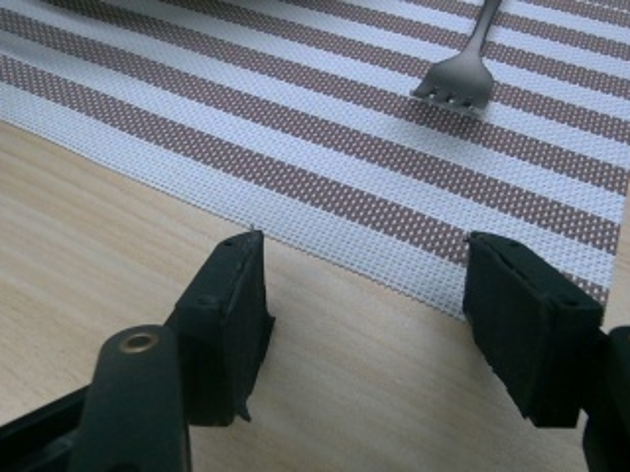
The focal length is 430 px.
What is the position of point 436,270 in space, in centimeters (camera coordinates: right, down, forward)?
(3.3, 0.9, 11.5)

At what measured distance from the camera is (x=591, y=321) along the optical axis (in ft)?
0.20

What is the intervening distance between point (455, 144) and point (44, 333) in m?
0.13

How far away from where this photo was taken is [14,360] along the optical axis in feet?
0.35

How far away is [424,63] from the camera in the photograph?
0.16 meters

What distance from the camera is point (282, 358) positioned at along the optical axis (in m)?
0.10

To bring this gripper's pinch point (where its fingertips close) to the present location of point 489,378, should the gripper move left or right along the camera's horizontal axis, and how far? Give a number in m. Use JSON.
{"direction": "right", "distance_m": 0.029}

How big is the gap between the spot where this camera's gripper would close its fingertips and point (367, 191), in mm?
27

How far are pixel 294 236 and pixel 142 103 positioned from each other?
3.08 inches

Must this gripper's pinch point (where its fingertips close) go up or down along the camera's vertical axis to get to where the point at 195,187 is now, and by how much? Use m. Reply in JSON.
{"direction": "up", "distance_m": 0.021}

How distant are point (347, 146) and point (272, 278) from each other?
5.2 centimetres

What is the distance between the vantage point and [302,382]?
10.2 centimetres

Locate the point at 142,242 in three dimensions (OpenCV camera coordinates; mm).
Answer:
(-49, 2, 123)

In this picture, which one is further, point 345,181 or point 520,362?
point 345,181

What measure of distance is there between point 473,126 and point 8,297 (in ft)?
0.48

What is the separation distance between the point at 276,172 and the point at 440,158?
0.05 metres

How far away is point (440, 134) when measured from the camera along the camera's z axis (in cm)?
14.1

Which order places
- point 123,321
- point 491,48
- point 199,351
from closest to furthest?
point 199,351 < point 123,321 < point 491,48

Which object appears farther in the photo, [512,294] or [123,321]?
[123,321]

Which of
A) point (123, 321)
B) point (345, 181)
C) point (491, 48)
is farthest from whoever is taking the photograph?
point (491, 48)

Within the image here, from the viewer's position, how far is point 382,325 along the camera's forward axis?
10.8 cm

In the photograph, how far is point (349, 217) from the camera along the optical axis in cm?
12.5

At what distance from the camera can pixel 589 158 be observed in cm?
13.4

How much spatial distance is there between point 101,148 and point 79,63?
0.157 ft

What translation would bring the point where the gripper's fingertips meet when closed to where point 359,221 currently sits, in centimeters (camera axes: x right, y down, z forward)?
(0.1, -1.1, 1.2)

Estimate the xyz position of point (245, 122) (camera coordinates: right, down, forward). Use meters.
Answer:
(-0.024, -0.038, 0.146)
